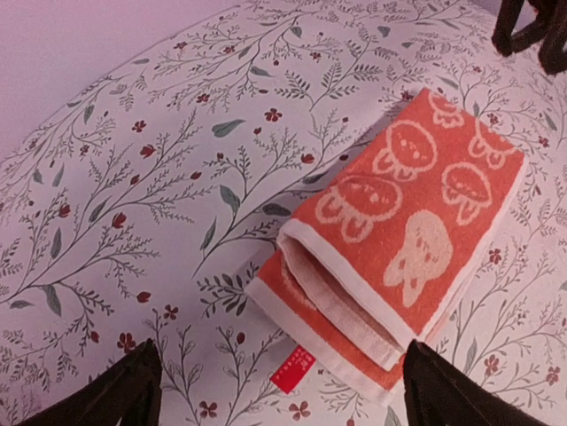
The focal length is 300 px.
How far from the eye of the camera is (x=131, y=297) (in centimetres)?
21.0

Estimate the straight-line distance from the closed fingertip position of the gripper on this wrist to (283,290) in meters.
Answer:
0.092

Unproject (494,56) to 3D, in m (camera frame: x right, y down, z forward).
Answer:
(0.307, -0.219, 0.321)

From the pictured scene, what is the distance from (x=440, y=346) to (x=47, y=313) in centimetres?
32.5

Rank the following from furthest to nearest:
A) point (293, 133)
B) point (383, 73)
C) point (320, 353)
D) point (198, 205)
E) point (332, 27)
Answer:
point (332, 27), point (383, 73), point (293, 133), point (198, 205), point (320, 353)

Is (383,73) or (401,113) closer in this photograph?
(401,113)

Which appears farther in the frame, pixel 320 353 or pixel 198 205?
pixel 198 205

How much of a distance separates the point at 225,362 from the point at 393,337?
0.113m

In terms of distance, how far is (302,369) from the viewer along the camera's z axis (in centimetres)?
16.6

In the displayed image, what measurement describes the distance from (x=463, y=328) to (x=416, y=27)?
15.15 inches

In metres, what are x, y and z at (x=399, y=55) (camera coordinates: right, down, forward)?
(0.143, -0.186, 0.316)

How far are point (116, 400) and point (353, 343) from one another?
15.3 centimetres

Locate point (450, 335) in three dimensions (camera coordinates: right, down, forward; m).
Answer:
(0.123, 0.092, 0.183)

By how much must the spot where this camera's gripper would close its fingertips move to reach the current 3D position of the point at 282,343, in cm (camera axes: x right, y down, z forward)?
(0.0, 3.9, 9.8)

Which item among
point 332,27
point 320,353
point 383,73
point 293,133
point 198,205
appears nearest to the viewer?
point 320,353

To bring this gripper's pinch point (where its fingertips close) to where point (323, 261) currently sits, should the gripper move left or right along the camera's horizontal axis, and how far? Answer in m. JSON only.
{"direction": "right", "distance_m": 0.023}

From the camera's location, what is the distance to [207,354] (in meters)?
0.190

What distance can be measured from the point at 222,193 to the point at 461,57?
1.145ft

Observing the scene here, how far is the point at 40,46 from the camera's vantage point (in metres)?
0.244

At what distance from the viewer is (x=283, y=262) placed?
19.2 centimetres

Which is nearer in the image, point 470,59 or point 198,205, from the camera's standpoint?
point 198,205

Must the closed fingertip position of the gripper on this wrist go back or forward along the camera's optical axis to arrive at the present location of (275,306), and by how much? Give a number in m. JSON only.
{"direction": "forward", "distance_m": 0.088}

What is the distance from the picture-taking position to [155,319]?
0.202 metres

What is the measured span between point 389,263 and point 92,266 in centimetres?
23.3

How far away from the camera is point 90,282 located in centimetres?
21.6

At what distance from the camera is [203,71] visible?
0.318m

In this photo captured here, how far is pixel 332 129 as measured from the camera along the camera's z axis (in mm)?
268
